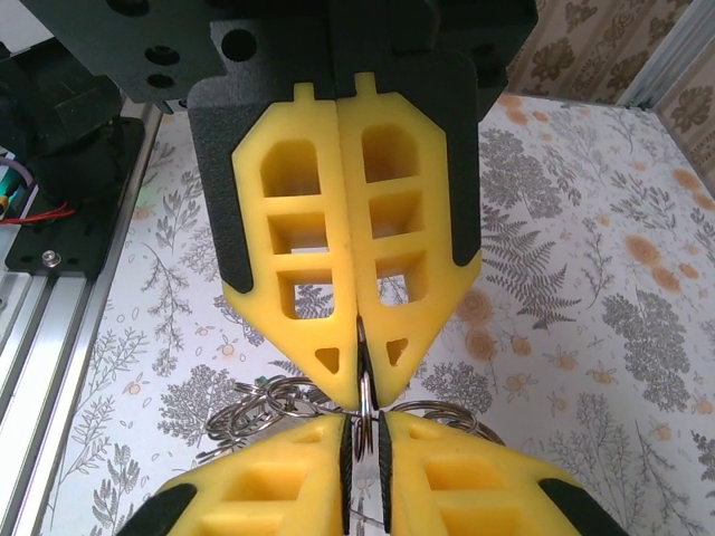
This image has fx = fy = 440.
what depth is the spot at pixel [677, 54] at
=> 66.4 cm
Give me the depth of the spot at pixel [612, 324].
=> 43.0 cm
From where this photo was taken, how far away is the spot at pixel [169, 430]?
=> 31.1 cm
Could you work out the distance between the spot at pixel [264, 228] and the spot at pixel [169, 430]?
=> 28.4 cm
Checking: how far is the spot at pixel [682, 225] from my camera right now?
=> 53.4 cm
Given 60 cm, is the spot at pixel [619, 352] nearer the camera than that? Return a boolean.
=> true
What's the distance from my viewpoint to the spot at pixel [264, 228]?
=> 8.4 cm
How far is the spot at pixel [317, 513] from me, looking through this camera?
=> 5.6 cm
